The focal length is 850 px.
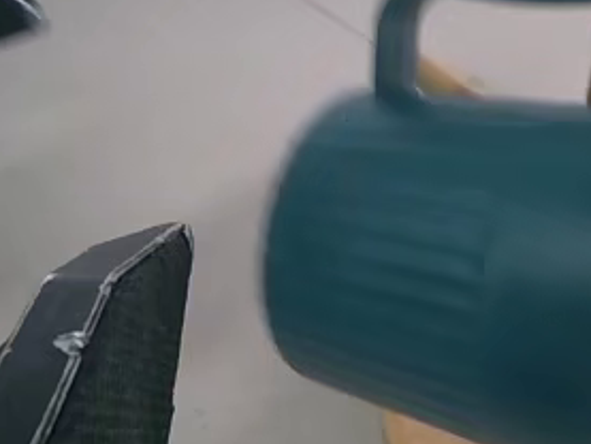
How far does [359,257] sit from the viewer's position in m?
0.175

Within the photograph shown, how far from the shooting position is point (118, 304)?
79mm

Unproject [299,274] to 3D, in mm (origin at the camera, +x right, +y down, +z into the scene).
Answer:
(1, 11, 186)

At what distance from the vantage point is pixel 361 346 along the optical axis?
0.586 ft

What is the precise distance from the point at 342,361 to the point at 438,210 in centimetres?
4.1

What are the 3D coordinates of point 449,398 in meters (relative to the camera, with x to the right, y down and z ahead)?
(0.031, 0.035, 0.169)

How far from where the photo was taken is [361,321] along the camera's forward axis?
0.578 feet

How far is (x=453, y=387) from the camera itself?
0.167m

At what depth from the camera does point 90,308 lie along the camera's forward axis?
7.5 centimetres

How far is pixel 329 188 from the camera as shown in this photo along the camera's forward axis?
185mm

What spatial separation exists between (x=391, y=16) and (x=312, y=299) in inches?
3.02

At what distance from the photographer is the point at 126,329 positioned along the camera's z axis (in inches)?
3.19

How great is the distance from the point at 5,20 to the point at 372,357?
13.8cm

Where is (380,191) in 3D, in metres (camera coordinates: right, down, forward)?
(0.018, -0.007, 0.177)

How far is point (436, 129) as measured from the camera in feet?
0.598
